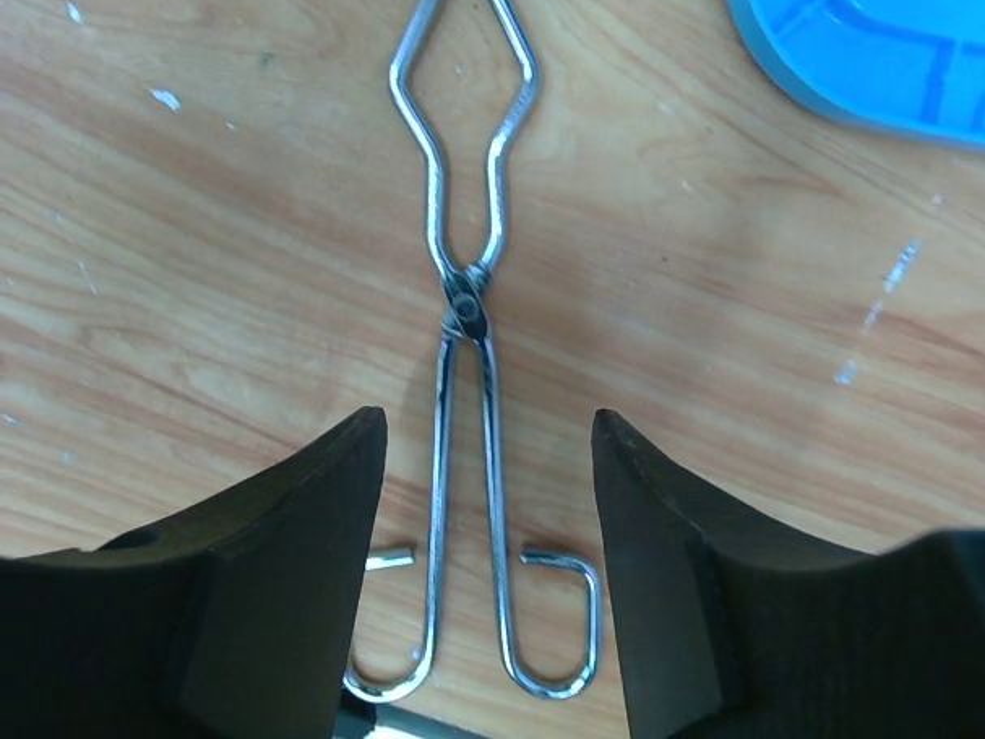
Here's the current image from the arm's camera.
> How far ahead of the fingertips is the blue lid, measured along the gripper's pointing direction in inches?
2.7
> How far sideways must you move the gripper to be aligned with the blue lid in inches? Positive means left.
-4.0
